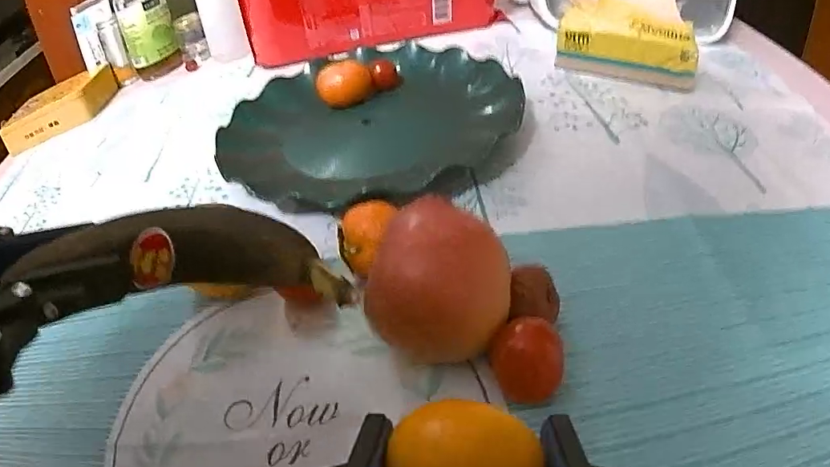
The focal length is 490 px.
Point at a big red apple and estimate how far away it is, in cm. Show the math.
Pixel: (437, 278)
Endpoints: (402, 350), (477, 217)
Size in pixels = √((477 - 402)² + (350 - 217)²) = 153 px
True size ≈ 6.4 cm
Distance from the camera = focal length × true size / size in pixels = 490 × 6.4 / 153 = 20.5 cm
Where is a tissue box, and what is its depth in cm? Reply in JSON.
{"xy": [629, 41], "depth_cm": 38.8}
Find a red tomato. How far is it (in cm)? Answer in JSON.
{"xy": [529, 359], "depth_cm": 19.7}
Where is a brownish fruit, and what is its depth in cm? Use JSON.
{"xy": [535, 295], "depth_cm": 22.0}
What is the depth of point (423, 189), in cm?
31.5
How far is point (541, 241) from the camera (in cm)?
28.1
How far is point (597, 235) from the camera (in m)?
0.282
